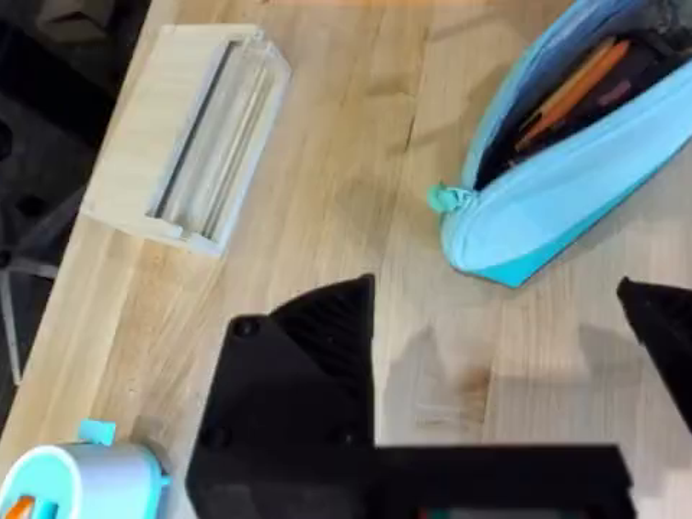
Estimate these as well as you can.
| distance the bag at <590, 180> to the teal toy toaster at <78, 485> | 0.382 meters. |
| distance pixel <573, 306> to pixel <482, 114> | 0.165 meters. |
| depth at the teal toy toaster at <78, 485> | 0.360 meters. |
| closer: pixel <587, 111> or pixel <235, 169> | Pixel <587, 111>. |
| the bag at <590, 180> depth value | 0.304 meters. |
